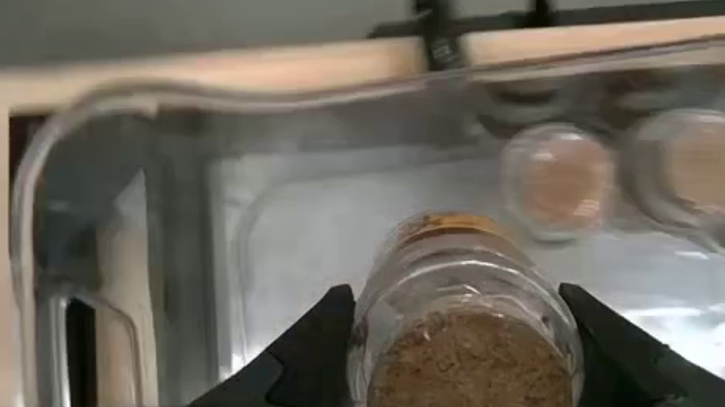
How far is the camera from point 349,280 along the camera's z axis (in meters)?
0.222

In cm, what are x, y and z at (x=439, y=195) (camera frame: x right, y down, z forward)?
(3.4, -0.3, 21.9)

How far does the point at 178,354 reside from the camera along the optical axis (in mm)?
219

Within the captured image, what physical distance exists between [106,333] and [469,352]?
0.209 meters

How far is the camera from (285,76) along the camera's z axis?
230 millimetres

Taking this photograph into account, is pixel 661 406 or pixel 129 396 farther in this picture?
pixel 129 396

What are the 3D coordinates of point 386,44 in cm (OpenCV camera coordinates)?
(1.1, -7.0, 22.7)

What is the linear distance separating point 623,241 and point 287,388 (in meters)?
0.186

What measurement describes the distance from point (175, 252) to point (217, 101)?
0.067 m

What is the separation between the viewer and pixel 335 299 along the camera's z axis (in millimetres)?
97

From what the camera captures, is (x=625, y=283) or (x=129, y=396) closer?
(x=625, y=283)

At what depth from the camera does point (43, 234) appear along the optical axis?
214 millimetres

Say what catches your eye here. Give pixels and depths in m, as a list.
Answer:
- spice jar (464, 363): 0.070 m

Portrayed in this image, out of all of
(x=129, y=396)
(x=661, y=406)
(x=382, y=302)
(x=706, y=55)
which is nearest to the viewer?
(x=661, y=406)

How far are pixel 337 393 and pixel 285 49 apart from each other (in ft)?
0.603

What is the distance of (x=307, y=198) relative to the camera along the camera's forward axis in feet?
0.750

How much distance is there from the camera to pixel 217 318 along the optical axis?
0.752 ft

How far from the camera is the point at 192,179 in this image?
22.8cm
